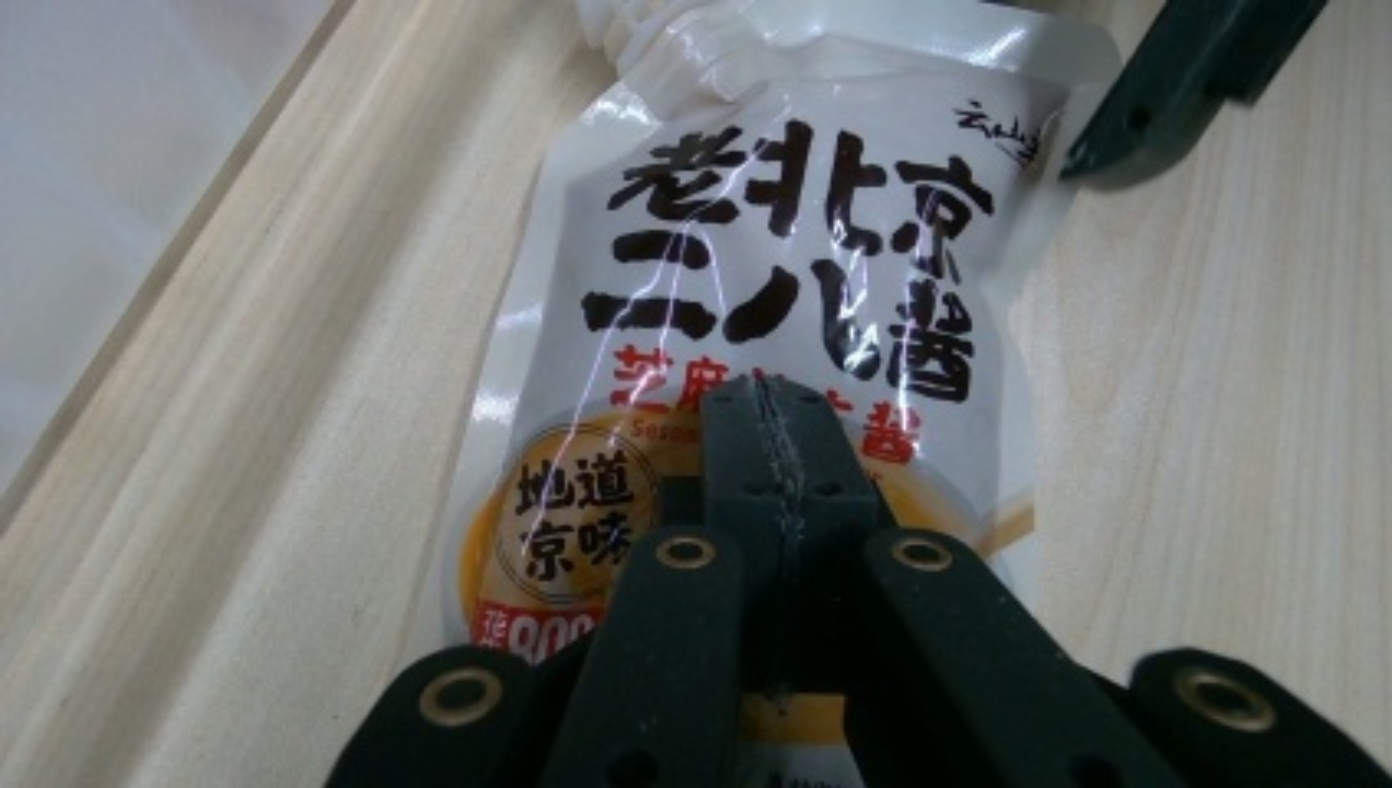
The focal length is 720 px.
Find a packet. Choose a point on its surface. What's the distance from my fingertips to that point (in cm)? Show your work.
Where the fingertips would meet: at (756, 441), depth ≈ 11.4 cm
Packet: at (799, 201), depth ≈ 10.2 cm
Forward = object depth - fingertip depth = 10.2 - 11.4 = -1.2 cm
Right of the fingertips ≈ 0.5 cm
Down from the fingertips ≈ -3.5 cm
Distance = √(forward² + right² + down²) = √((-1.2)² + 0.5² + (-3.5)²) = 3.7 cm
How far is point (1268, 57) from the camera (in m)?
0.10
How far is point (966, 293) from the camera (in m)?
0.11
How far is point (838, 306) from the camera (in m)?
0.10
